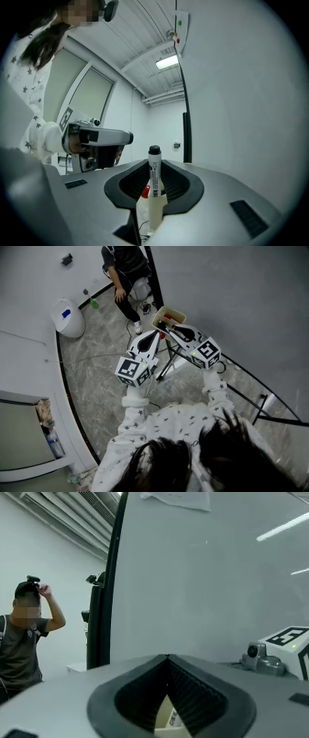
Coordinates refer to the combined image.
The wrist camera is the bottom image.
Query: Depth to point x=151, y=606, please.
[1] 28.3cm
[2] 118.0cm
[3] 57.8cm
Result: 1
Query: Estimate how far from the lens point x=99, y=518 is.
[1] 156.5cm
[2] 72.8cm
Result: 1
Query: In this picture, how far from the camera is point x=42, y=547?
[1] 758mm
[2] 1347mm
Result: 2
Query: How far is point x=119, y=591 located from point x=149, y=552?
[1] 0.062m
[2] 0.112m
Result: 2
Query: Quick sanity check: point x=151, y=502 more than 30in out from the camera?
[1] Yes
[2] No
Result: 2
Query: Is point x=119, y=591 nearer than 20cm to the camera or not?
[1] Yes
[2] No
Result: 2
